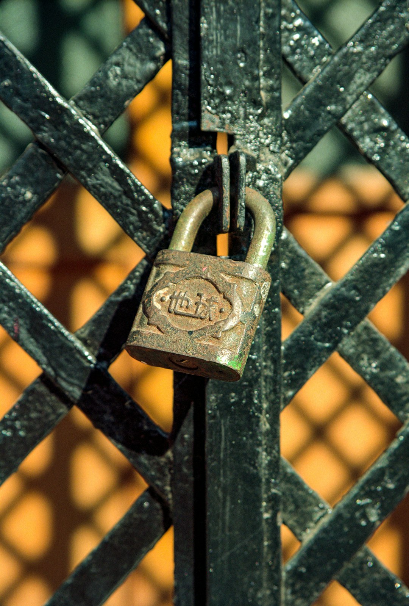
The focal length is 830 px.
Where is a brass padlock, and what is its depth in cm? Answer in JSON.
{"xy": [204, 298], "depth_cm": 29.8}
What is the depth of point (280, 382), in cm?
35.6
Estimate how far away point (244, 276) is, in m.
0.299
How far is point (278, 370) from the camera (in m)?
0.355
